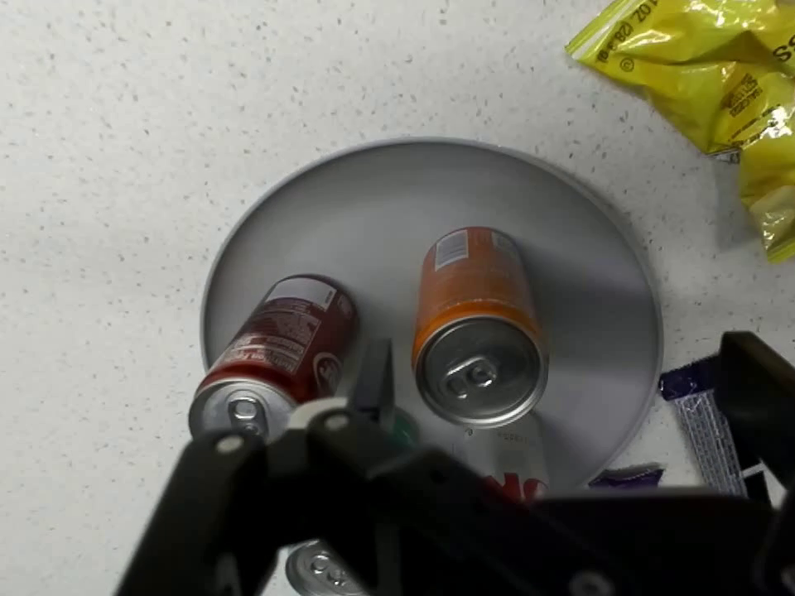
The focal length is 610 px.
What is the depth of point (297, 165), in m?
0.314
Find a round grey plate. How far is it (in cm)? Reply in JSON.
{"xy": [346, 224], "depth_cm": 32.5}
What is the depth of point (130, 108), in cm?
30.5
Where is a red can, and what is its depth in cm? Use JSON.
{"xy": [276, 369], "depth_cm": 26.0}
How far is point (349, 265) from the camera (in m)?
0.337
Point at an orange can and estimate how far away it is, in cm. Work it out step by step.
Location: (479, 358)
Edges: (414, 345), (535, 312)
Size in pixels = √((535 - 414)² + (345 - 312)²) = 125 px
True size ≈ 5.0 cm
Distance = focal length × true size / size in pixels = 610 × 5.0 / 125 = 24.4 cm
